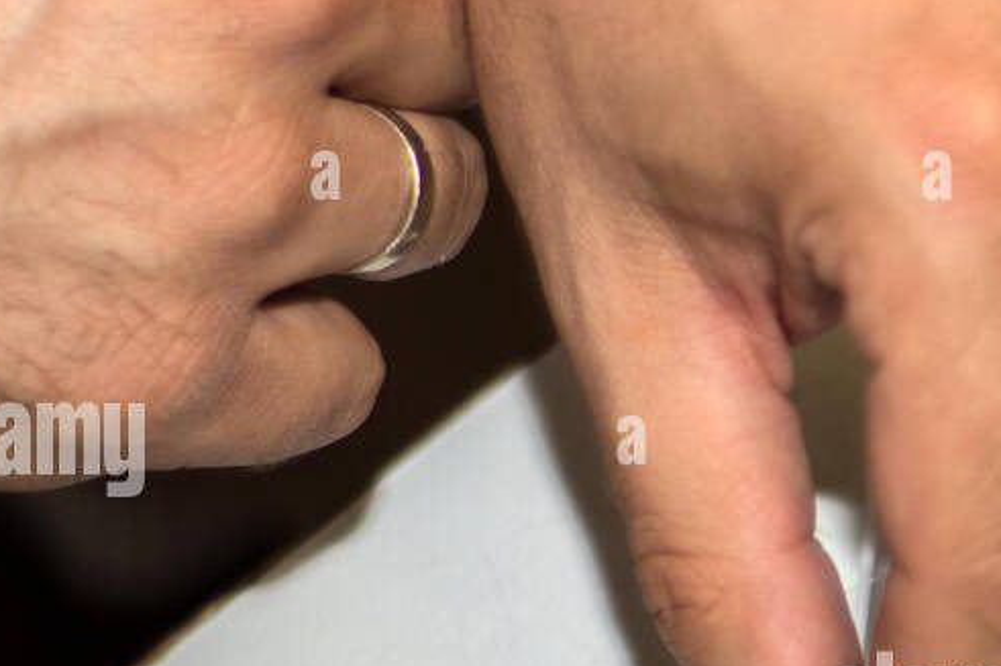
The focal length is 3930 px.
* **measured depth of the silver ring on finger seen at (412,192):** 50 cm
